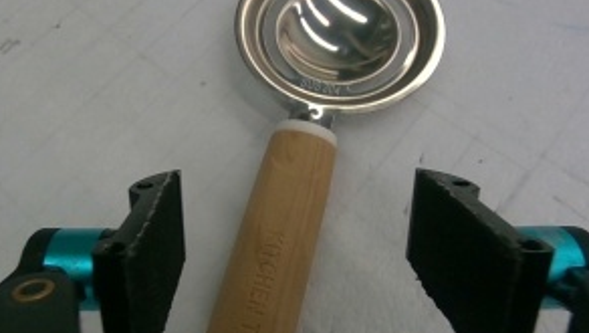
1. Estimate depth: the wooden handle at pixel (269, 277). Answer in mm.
116 mm
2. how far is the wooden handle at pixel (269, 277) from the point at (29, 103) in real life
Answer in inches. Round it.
5 in
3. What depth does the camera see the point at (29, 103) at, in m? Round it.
0.16 m
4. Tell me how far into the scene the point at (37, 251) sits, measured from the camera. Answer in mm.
69 mm
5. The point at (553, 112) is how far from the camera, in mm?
161 mm
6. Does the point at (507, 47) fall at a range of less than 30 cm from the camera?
yes
